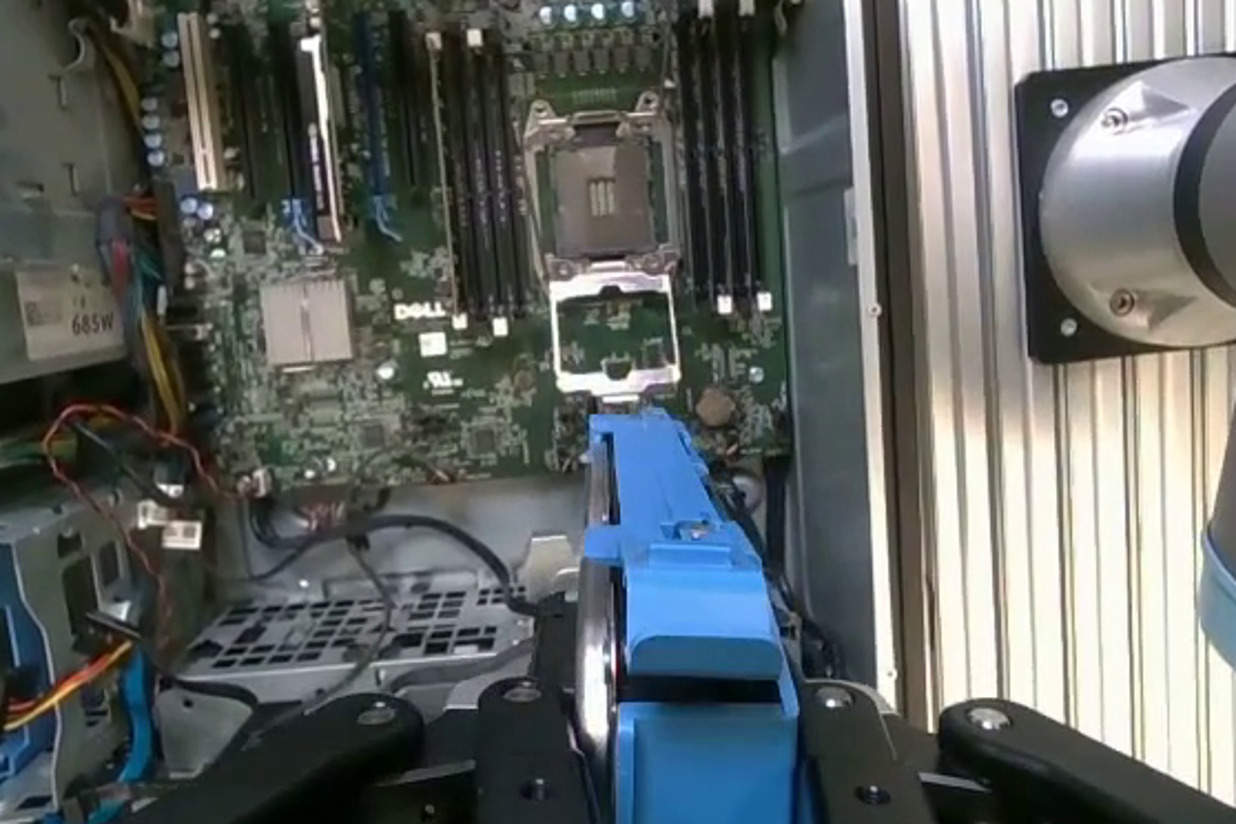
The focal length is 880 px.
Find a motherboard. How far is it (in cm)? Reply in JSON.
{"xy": [464, 156], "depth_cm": 45.7}
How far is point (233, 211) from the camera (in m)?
0.46
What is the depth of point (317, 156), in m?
0.39
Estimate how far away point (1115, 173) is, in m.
0.44
